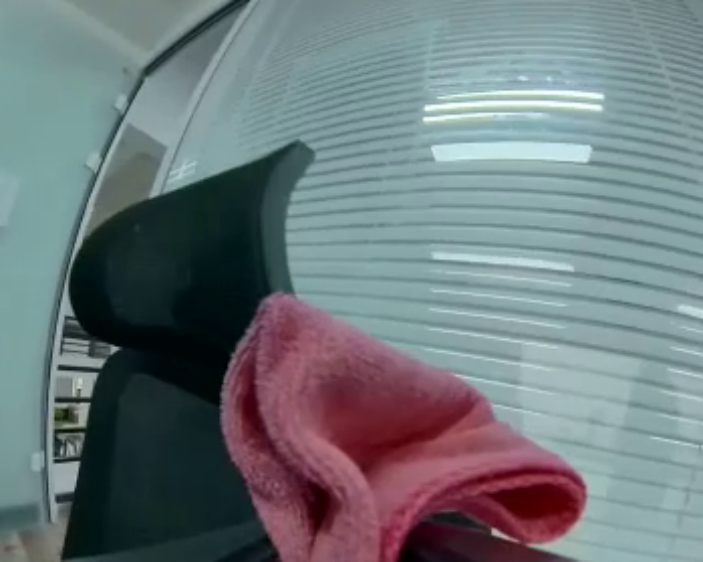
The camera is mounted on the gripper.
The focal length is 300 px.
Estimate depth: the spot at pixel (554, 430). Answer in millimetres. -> 223 mm
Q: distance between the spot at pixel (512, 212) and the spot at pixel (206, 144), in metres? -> 0.649 m
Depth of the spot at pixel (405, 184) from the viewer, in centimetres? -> 38.4 cm
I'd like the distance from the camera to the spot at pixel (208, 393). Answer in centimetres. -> 29.8 cm
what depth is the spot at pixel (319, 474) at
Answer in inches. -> 2.5 in
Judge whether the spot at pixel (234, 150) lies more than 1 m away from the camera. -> Nope
